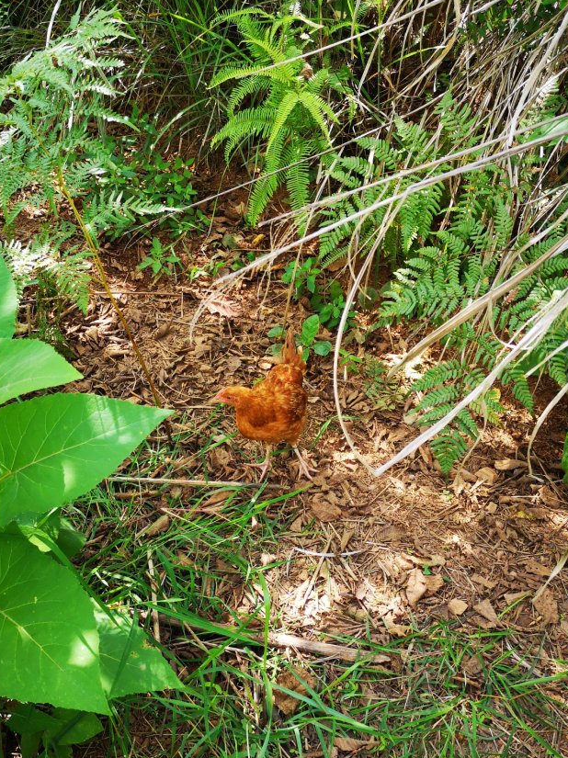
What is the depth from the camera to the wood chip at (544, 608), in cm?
214.6
